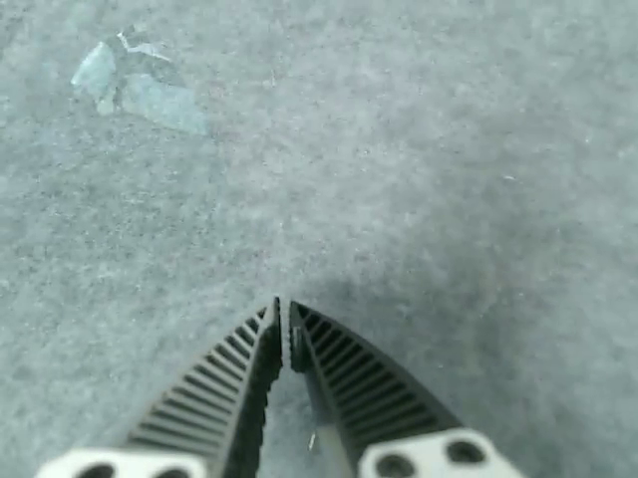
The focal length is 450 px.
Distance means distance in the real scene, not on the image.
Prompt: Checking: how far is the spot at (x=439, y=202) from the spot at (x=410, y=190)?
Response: roughly 0.4 inches

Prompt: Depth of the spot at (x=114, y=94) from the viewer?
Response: roughly 7.0 inches

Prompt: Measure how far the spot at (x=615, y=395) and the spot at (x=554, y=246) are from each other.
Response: roughly 2.0 inches

